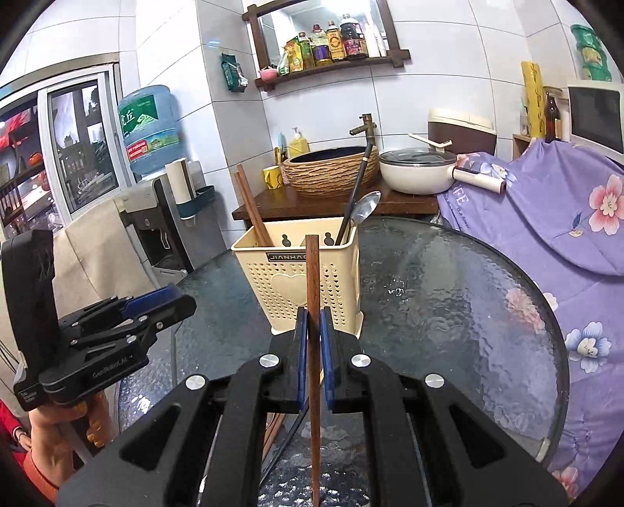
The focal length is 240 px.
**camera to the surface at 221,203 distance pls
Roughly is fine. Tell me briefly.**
About 104 centimetres from the camera.

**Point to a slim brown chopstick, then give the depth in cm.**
313,312, 12 centimetres

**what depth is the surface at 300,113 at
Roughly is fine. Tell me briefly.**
Roughly 109 centimetres.

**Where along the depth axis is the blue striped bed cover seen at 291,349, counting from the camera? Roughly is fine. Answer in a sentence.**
There isn't a blue striped bed cover in this view.

